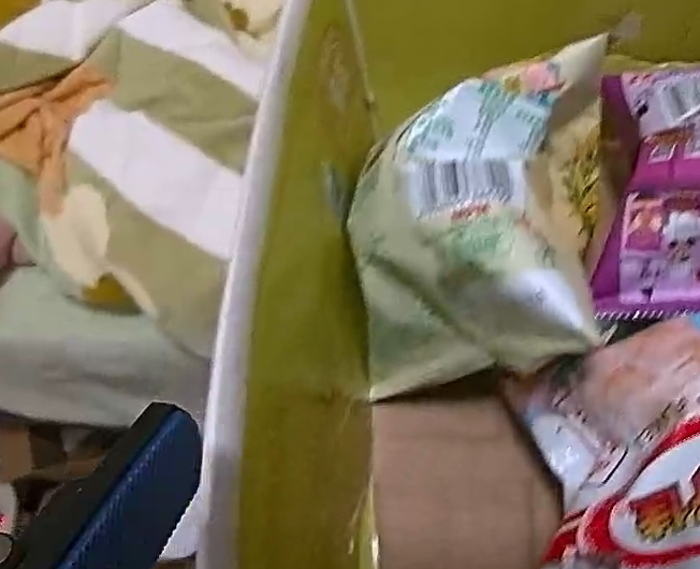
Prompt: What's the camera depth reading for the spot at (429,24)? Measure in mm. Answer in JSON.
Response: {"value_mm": 248}

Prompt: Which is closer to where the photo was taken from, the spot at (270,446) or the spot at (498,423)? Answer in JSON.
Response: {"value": "spot at (270,446)"}

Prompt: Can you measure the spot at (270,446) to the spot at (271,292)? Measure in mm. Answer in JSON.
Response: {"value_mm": 38}

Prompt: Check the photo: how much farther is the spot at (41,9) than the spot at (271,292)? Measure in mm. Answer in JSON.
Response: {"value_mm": 448}

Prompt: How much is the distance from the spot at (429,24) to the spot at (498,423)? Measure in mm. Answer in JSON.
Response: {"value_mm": 160}

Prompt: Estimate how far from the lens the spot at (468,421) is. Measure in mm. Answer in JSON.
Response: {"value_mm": 250}

